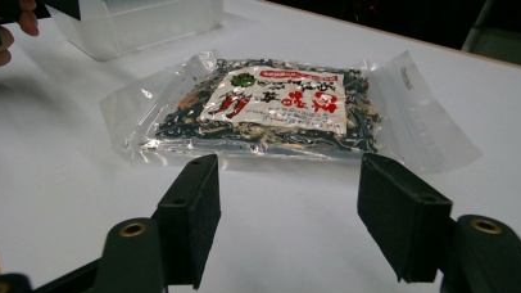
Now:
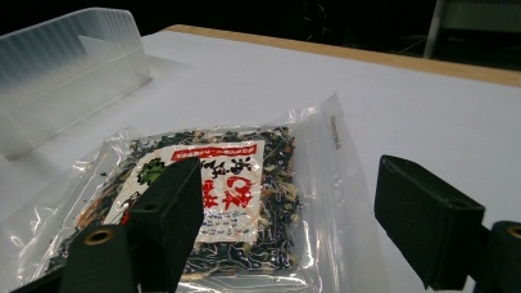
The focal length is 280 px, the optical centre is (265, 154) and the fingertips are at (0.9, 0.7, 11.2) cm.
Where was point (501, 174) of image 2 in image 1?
out of view
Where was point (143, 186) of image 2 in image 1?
[237, 88]
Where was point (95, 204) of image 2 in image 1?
[193, 95]
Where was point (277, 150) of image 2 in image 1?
[355, 83]
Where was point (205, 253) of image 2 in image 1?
[304, 135]
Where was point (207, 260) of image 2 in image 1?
[306, 138]
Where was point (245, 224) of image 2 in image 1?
[335, 121]
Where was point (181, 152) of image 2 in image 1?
[268, 71]
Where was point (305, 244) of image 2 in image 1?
[388, 140]
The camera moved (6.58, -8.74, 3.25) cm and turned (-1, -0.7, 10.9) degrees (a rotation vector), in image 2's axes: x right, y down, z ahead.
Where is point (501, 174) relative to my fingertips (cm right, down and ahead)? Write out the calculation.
In image 1: out of view, so can't triangulate
Estimated depth ≈ 21.1 cm
Right of the camera ≈ 18.0 cm
Down from the camera ≈ 1.5 cm
Offset = (right, down, depth) − fingertips = (18.0, 1.5, 21.1) − (0.9, 0.7, 11.2) = (17.1, 0.8, 9.9) cm
If I closed now, would that point be between the fingertips? no
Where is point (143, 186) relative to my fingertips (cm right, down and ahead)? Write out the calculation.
In image 1: (237, 88)
Lens distortion: small
Without the rotation = (237, 88) rotated by (1, 0.7, -10.9) degrees = (228, 89)
Parallax in y = 89 − 186 = -97 px
Pixels from centre = 89 − 154 = -65 px
Depth = (focal length × move down − pixels from centre × move ahead) / parallax = (280 × (-8.74) − (-65) × 3.25) / (-97) = (-2447.2 − (-211.25)) / (-97) = -2235.95 / (-97) = 23.1 cm
Right of the camera = (x − centre x) × depth / focal length = (143 − 265) × 23.1 / 280 = -10.1 cm
Down from the camera = (y − centre y) × depth / focal length = (186 − 154) × 23.1 / 280 = 2.6 cm
Offset = (right, down, depth) − fingertips = (-10.1, 2.6, 23.1) − (0.9, 0.7, 11.2) = (-11.0, 1.9, 11.9) cm
If I closed now, would that point be between the fingertips? no
